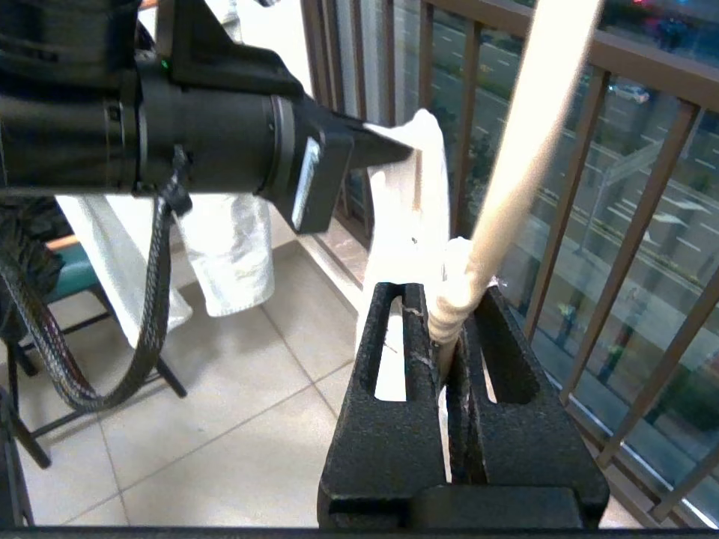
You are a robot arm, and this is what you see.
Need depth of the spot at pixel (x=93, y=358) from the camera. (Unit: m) roughly 1.67 metres
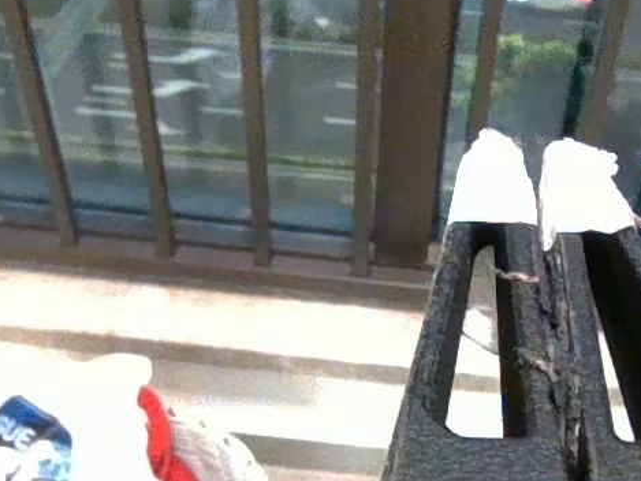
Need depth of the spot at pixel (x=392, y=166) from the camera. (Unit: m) roughly 1.03 metres
